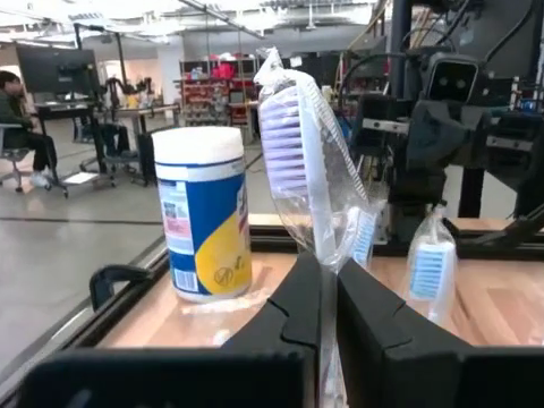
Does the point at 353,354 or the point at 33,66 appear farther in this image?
the point at 33,66

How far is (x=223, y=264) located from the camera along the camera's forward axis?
0.467 metres

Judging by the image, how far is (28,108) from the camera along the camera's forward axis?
3.786 metres

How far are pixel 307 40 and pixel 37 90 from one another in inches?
130.28

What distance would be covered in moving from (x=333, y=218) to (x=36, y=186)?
16.180 ft

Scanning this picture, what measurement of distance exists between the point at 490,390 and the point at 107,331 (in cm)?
46.9

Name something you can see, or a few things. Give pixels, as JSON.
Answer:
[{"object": "clear wrapper", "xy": [290, 136]}]

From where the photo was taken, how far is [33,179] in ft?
13.457

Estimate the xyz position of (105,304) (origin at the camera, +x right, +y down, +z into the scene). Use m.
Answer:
(-0.205, 0.125, 0.463)

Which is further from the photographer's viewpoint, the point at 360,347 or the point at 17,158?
the point at 17,158

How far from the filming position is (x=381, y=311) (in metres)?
0.070

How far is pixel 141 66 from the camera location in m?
5.040

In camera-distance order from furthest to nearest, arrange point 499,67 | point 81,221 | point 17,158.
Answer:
point 17,158 > point 81,221 > point 499,67

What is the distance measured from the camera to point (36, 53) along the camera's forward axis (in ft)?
11.958

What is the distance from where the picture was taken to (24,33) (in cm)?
485.7

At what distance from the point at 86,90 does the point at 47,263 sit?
2136mm

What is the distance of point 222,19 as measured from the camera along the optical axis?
16.458ft

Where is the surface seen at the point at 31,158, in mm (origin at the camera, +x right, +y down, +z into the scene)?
(-2561, -489, 4019)
